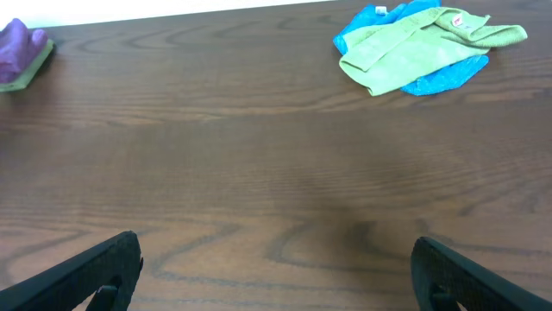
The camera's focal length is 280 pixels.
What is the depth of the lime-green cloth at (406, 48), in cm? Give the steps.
Physical span: about 25.7 cm
Edge pixels: (343, 70), (485, 22)
Apparent span = sqrt((485 - 343)^2 + (70 - 22)^2) = 150 px
Depth = focal length * physical span / apparent span = 280 * 25.7 / 150 = 48.0 cm
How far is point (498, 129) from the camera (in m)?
0.384
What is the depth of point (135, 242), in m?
0.094
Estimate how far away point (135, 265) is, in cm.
9.4
